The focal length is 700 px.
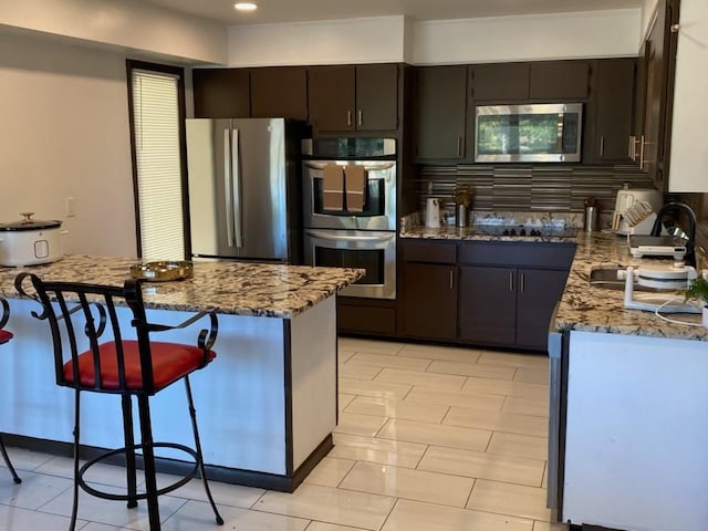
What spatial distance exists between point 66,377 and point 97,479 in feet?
3.06

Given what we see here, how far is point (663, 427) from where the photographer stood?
2428mm

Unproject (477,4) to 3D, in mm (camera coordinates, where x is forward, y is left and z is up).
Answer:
(4535, -797, 1684)

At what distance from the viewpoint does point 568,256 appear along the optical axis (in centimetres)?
479

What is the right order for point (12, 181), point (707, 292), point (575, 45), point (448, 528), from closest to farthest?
point (707, 292) → point (448, 528) → point (12, 181) → point (575, 45)

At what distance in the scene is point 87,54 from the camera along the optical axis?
171 inches

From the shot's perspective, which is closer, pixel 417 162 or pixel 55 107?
pixel 55 107

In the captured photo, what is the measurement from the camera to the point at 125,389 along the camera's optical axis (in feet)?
7.69

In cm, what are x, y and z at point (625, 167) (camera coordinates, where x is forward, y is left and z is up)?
(517, -200, 72)

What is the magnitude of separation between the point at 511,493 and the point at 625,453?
0.67m

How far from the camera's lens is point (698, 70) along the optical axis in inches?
101

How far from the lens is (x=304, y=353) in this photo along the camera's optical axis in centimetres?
305

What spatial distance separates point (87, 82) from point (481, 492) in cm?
334

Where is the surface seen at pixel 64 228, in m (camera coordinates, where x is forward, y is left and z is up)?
(4.25, 1.75, 0.22)

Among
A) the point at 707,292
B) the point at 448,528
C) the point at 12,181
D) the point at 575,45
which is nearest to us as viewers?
the point at 707,292

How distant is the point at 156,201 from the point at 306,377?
8.44 ft

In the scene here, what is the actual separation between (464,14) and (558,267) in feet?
6.12

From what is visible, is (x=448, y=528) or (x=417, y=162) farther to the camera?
(x=417, y=162)

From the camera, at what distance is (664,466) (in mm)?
2447

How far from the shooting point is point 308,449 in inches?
125

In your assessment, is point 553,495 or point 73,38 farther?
point 73,38

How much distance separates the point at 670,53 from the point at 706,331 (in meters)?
1.10

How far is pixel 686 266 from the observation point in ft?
10.6
